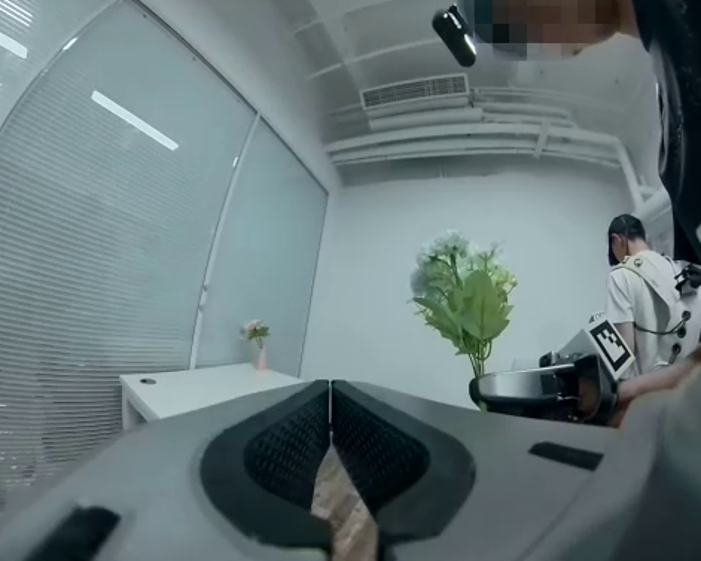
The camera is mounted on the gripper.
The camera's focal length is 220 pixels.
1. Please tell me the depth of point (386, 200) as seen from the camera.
In this image, the depth of point (386, 200) is roughly 219 centimetres.
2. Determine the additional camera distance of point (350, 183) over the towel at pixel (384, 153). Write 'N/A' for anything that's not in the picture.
N/A
